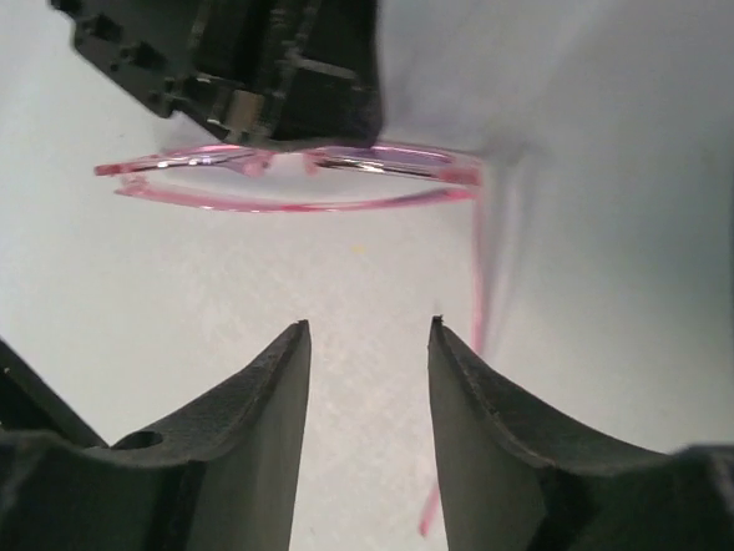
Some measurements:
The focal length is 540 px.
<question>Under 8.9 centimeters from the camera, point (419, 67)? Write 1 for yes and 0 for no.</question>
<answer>0</answer>
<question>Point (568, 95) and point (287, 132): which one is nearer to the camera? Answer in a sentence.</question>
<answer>I'd say point (287, 132).</answer>
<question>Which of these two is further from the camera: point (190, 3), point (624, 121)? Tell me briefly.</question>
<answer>Looks like point (624, 121).</answer>
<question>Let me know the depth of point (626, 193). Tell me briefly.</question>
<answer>Roughly 19.7 centimeters from the viewpoint.</answer>
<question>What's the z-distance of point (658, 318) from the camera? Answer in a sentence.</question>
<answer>It's 20.1 centimeters away.</answer>
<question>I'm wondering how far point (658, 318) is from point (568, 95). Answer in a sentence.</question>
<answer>I'd say 9.0 centimeters.</answer>
